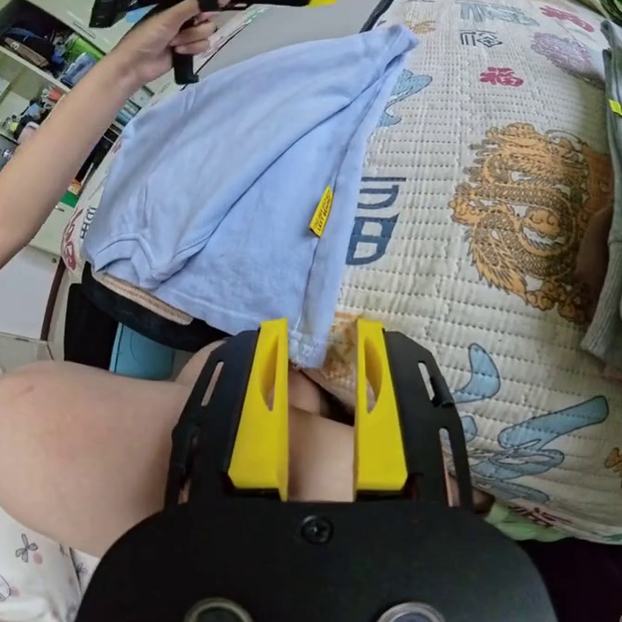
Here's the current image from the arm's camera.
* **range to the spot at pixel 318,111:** 29 cm
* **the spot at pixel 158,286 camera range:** 34 cm
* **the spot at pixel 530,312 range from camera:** 17 cm
